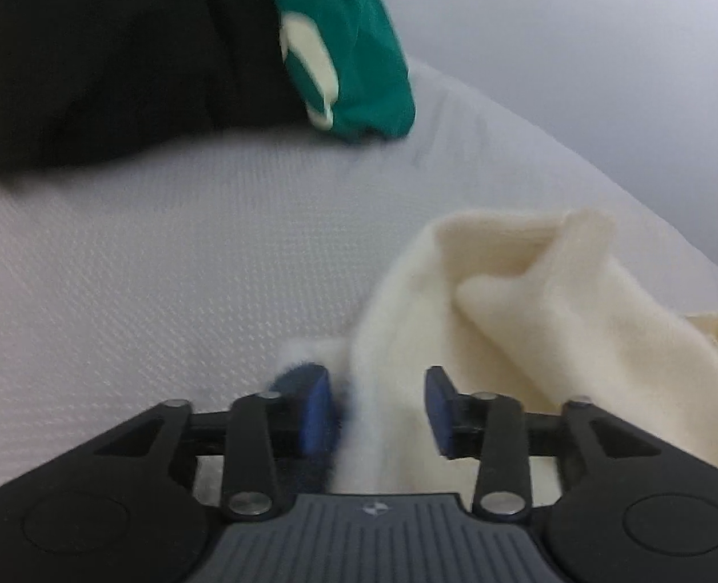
From the camera's viewpoint, the farther of the surface at (300, 318) and the bed at pixel (91, 290) is the surface at (300, 318).
From the camera's viewpoint, the farther of the surface at (49, 95) and the surface at (473, 40) is the surface at (473, 40).
From the camera's viewpoint, the farther of the black garment at pixel (91, 42) and the surface at (205, 102) is the surface at (205, 102).
From the camera's viewpoint, the farther of the surface at (224, 378) and the surface at (442, 195) is the surface at (442, 195).
The real-world distance between the surface at (49, 95) and the bed at pixel (91, 290) is approximately 0.109 metres.
The surface at (196, 296) appears at a camera distance of 0.195 metres.
